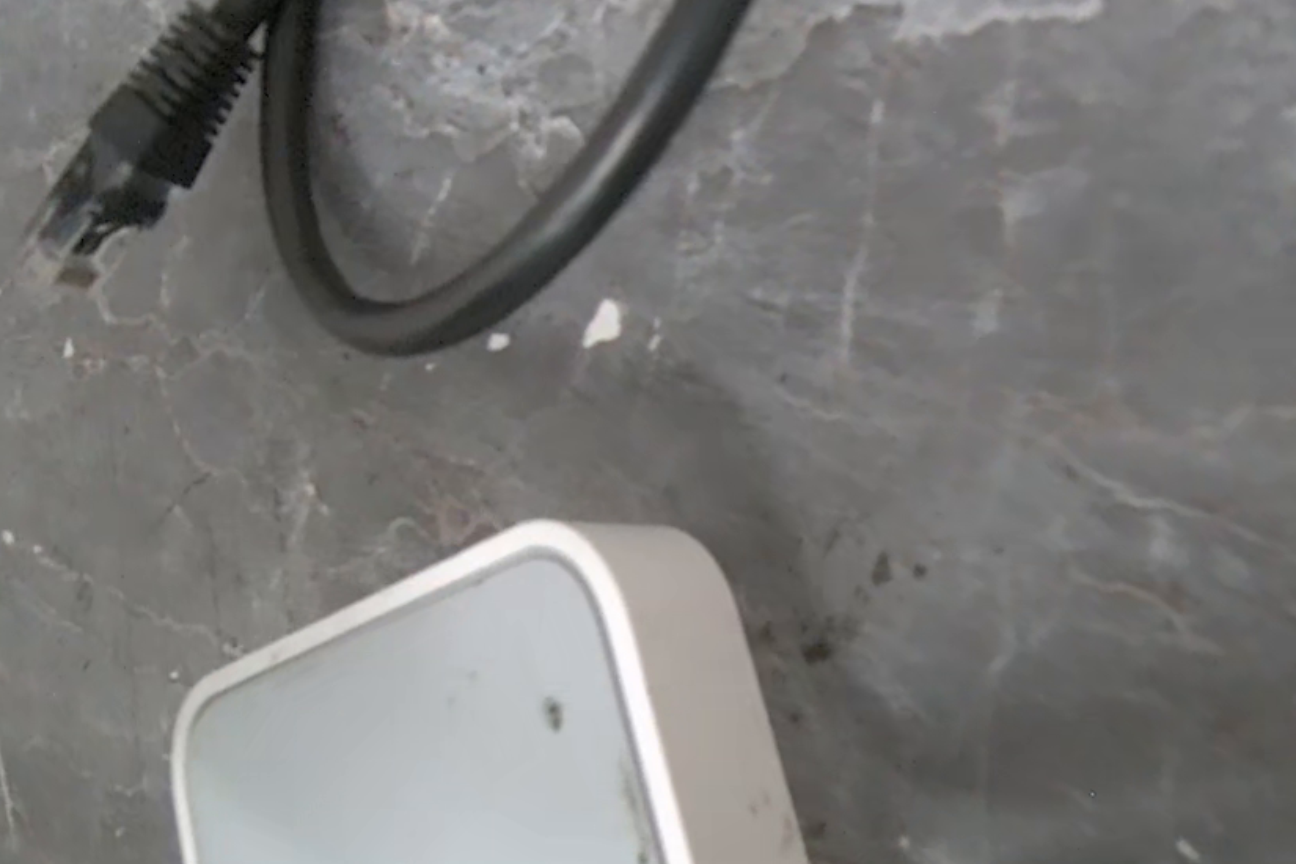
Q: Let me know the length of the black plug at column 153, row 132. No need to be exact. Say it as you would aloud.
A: four centimetres
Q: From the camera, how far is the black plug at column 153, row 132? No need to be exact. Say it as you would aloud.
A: fourteen centimetres
